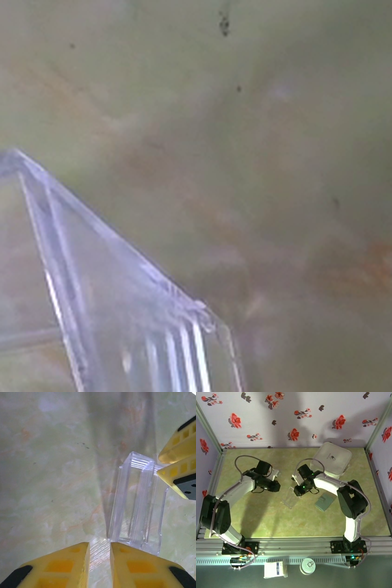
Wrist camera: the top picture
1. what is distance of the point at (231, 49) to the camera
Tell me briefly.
Its depth is about 5.2 inches.
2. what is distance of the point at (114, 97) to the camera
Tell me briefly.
Its depth is about 5.4 inches.
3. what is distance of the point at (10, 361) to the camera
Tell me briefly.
Its depth is about 5.4 inches.
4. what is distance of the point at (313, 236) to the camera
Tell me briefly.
Its depth is about 5.0 inches.
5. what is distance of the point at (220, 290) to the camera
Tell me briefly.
Its depth is about 5.1 inches.
